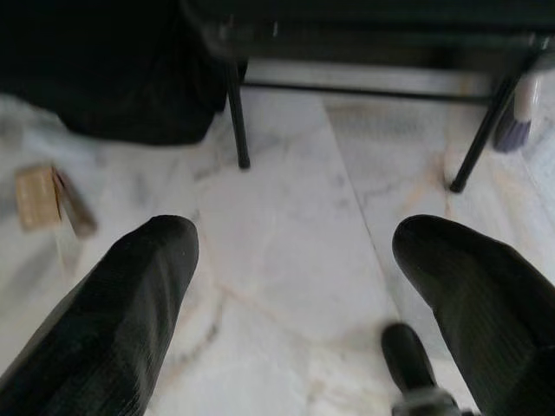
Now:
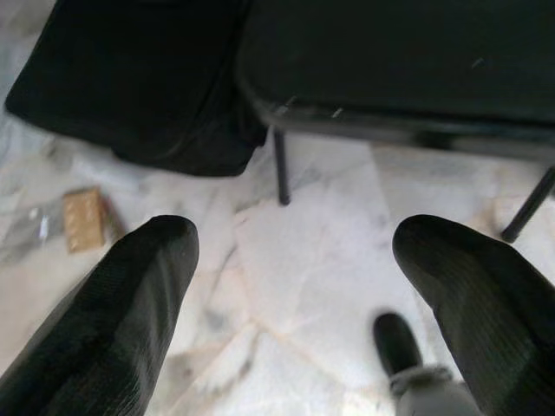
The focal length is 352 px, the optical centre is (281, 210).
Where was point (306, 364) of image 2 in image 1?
[272, 323]
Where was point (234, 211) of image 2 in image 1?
[195, 179]
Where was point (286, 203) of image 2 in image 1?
[247, 168]
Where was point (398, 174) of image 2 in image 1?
[354, 135]
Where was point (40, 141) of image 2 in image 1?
out of view
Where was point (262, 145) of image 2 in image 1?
[221, 111]
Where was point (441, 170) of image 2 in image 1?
[394, 129]
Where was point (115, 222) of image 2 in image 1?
[72, 196]
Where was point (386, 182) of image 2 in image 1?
[343, 143]
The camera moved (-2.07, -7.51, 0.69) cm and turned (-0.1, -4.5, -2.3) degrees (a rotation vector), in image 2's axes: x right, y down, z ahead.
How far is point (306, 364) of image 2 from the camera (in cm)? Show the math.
In image 1: (272, 323)
Lens distortion: small
Without the rotation = (272, 323) rotated by (0.1, 4.5, 2.3) degrees = (295, 322)
Parallax in y = 322 − 364 = -42 px
Pixels from centre = 322 − 210 = 112 px
Depth = (focal length × move down − pixels from centre × move ahead) / parallax = (352 × (-7.51) − 112 × 0.69) / (-42) = (-2643.52 − 77.28) / (-42) = -2720.8 / (-42) = 64.8 cm
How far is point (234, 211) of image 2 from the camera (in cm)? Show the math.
In image 1: (195, 179)
Lens distortion: small
Without the rotation = (195, 179) rotated by (0.1, 4.5, 2.3) degrees = (225, 176)
Parallax in y = 176 − 211 = -35 px
Pixels from centre = 176 − 210 = -34 px
Depth = (focal length × move down − pixels from centre × move ahead) / parallax = (352 × (-7.51) − (-34) × 0.69) / (-35) = (-2643.52 − (-23.46)) / (-35) = -2620.06 / (-35) = 74.9 cm
